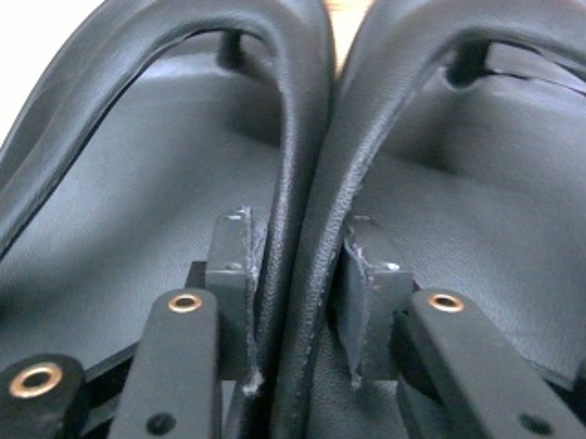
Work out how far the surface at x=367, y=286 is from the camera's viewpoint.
Depth: 8 cm.

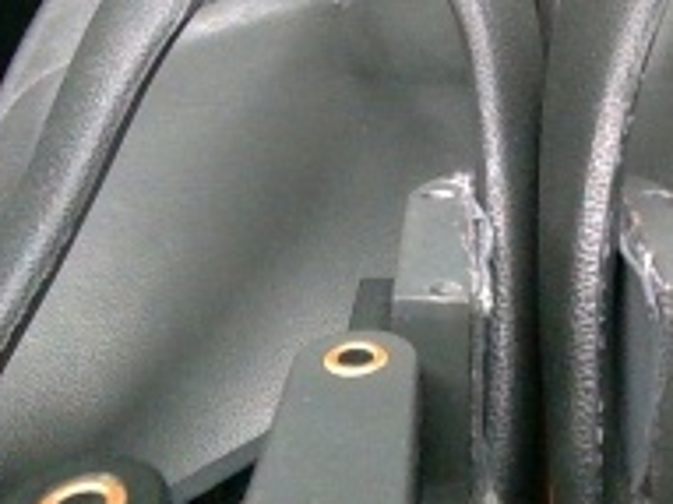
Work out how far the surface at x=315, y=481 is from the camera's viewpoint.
Depth: 6 cm.

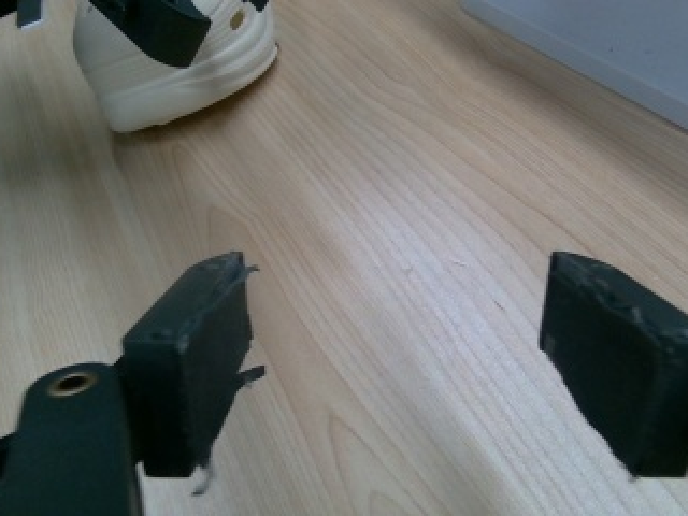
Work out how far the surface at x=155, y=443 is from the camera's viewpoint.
Depth: 7 cm.

